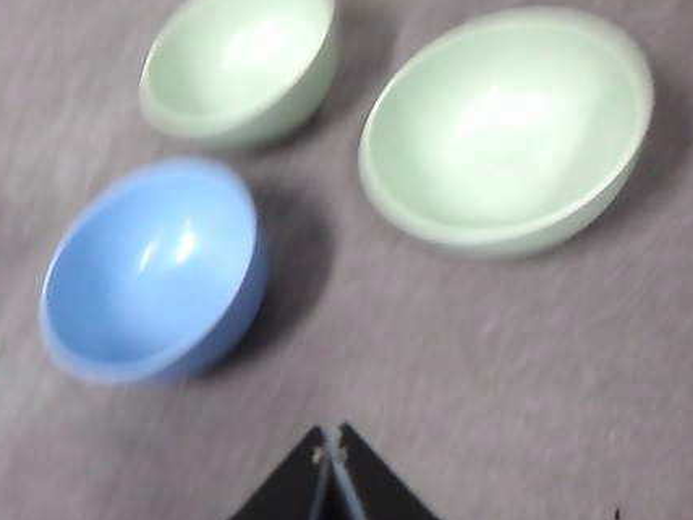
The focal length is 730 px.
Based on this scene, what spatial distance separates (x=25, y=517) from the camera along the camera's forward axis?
0.407m

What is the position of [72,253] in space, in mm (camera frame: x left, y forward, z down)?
(166, 439, -4)

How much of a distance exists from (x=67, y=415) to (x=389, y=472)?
37.8 centimetres

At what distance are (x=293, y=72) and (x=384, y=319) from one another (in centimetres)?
21.3

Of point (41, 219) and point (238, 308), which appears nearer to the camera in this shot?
point (238, 308)

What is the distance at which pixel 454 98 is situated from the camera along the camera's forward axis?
0.418 metres

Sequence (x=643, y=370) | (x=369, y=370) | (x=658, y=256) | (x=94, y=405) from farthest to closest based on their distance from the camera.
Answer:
(x=94, y=405)
(x=369, y=370)
(x=658, y=256)
(x=643, y=370)

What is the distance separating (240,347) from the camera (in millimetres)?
415

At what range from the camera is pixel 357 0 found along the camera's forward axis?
0.537m

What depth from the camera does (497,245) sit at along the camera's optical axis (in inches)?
12.92

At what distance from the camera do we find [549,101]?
40.2cm

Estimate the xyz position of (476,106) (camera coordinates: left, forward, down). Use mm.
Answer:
(-73, 419, -86)

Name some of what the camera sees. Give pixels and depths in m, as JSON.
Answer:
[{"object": "blue bowl", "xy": [149, 269], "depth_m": 0.460}, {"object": "larger-looking green bowl", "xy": [507, 128], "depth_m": 0.413}]

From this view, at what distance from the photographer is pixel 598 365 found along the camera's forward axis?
13.14 inches

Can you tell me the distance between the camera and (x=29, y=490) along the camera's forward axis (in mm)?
416

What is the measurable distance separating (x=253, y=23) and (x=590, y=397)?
1.125 ft

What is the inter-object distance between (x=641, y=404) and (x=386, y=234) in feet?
0.546

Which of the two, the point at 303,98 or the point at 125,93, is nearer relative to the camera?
the point at 303,98
